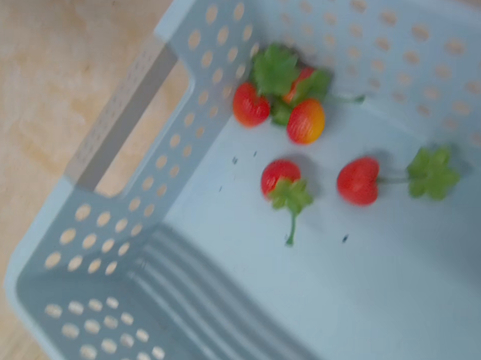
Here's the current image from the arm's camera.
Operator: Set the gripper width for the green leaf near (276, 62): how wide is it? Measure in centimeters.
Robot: Approximately 2.7 centimeters.
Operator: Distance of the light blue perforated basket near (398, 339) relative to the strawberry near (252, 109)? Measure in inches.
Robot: Straight line: 5.8 inches.
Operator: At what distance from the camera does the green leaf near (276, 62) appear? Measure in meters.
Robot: The depth is 0.195 meters.
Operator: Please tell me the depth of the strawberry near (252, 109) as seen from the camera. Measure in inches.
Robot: Looks like 8.2 inches.
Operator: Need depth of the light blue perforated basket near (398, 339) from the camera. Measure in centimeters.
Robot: It's 18.5 centimeters away.
